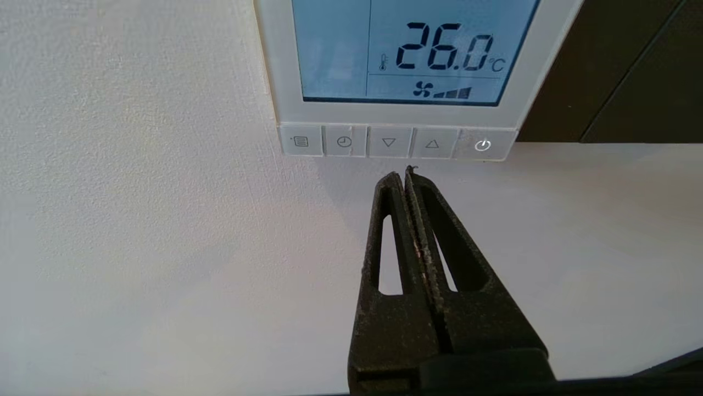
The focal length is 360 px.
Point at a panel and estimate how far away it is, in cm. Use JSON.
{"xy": [272, 66], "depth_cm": 10.7}
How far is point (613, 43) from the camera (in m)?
0.106
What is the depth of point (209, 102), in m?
0.142
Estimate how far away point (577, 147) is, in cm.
15.7
